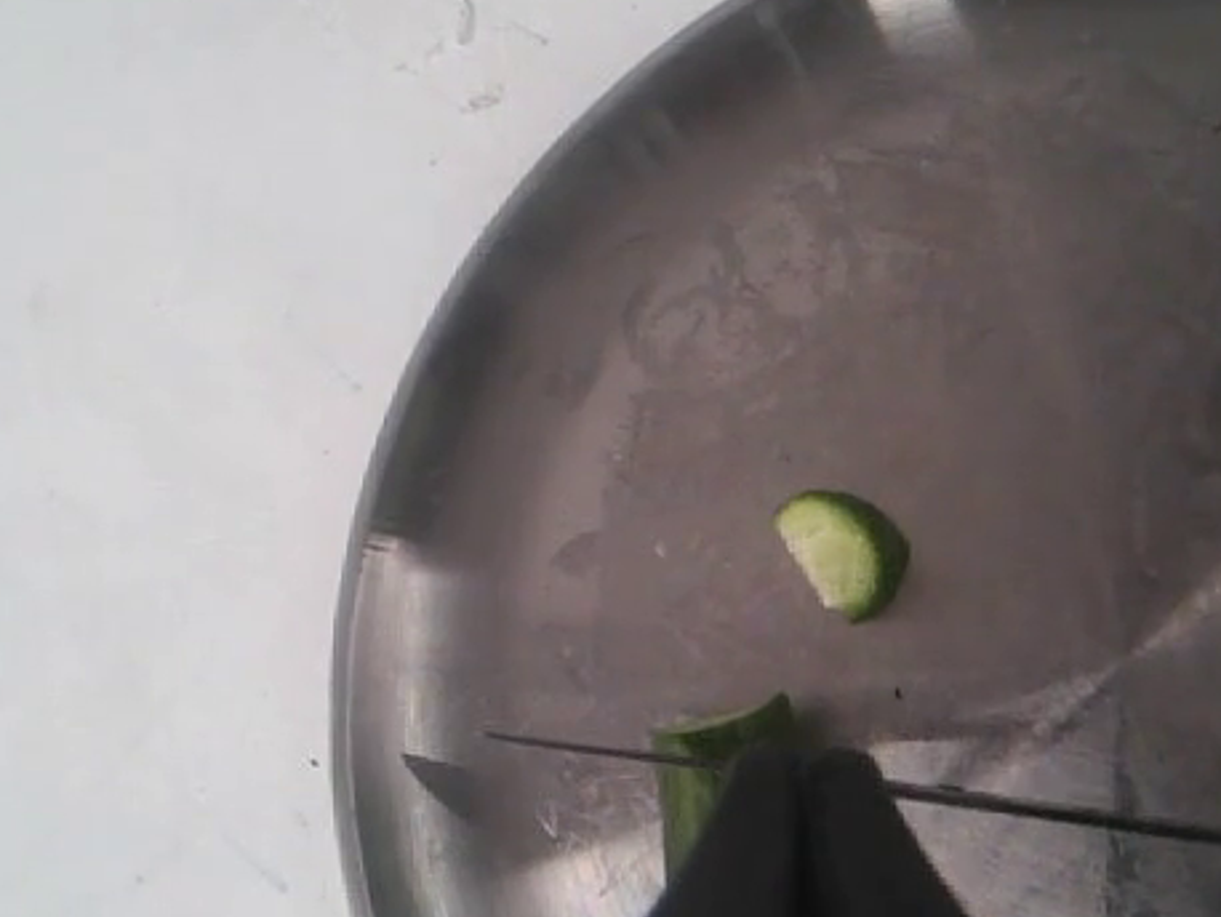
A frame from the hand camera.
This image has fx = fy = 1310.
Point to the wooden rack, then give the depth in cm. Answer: I don't see any wooden rack in this image.
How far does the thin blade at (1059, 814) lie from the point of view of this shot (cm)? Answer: It's 21.0 centimeters away.
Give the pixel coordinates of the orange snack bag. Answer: I can't tell, because I don't see any orange snack bag.
